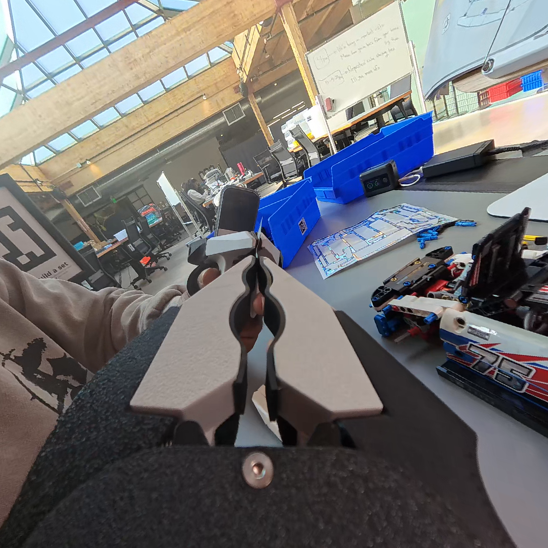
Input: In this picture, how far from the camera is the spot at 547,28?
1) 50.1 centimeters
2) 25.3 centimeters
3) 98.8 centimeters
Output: 2) 25.3 centimeters
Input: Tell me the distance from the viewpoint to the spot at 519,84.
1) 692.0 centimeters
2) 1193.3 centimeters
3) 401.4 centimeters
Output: 3) 401.4 centimeters
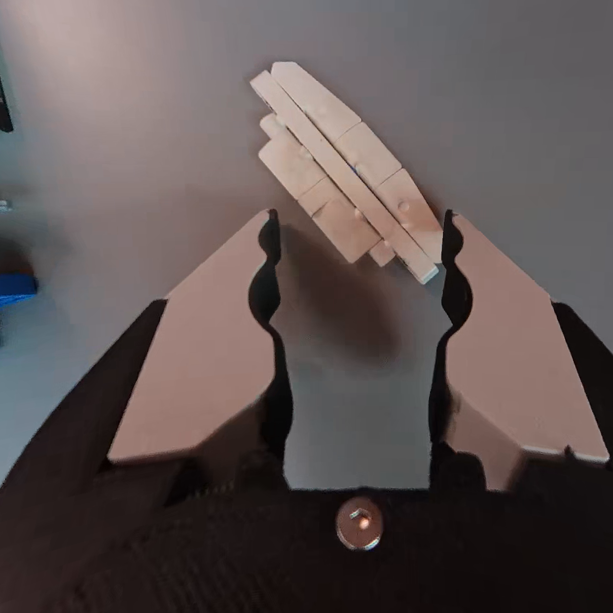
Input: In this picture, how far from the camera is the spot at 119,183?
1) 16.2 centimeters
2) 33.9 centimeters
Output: 1) 16.2 centimeters
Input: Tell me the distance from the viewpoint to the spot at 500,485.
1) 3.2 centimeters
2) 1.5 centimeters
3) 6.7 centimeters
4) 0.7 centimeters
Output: 3) 6.7 centimeters
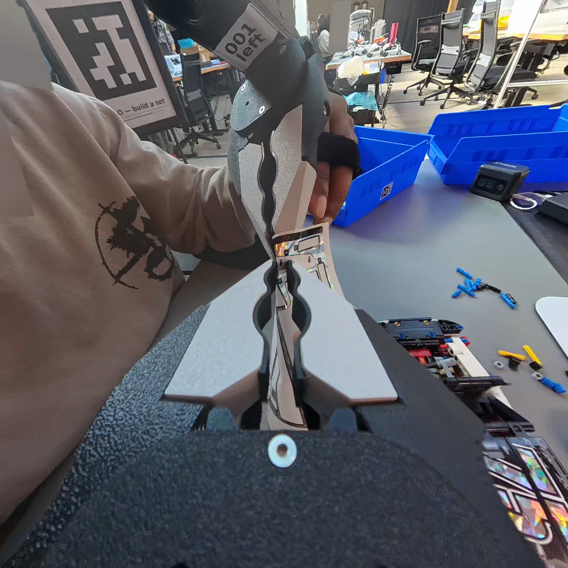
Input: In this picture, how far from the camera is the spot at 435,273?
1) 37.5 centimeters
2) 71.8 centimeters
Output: 1) 37.5 centimeters
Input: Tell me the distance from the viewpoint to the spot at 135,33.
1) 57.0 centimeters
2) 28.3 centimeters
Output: 1) 57.0 centimeters
